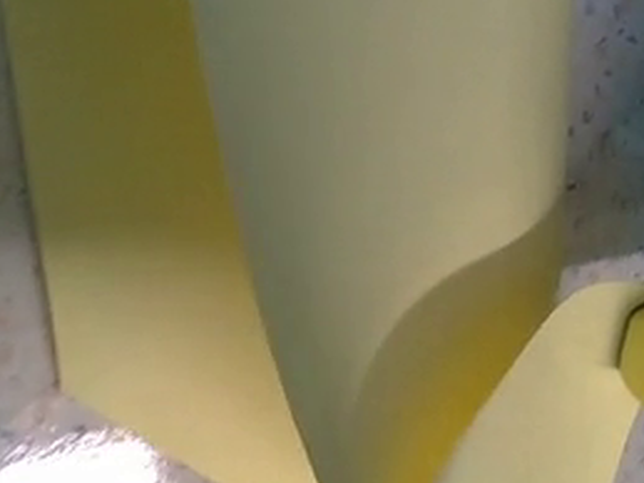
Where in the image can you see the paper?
(339, 43)

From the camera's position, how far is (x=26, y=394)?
0.11 m

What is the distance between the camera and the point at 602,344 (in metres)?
0.16

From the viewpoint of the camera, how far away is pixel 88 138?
0.10 m

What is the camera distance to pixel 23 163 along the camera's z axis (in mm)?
105

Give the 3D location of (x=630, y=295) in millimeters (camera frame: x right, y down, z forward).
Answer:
(49, 9, 153)

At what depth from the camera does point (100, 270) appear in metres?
0.11

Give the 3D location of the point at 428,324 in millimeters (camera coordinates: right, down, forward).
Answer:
(16, 13, 147)

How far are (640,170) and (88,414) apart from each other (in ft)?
0.38

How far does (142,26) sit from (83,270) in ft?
0.09

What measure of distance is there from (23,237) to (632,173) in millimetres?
120

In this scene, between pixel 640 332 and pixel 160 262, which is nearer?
pixel 160 262

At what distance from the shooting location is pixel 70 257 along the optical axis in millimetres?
106

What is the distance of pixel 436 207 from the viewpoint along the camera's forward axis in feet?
0.47

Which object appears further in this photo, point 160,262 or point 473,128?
point 473,128

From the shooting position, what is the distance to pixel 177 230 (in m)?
0.11
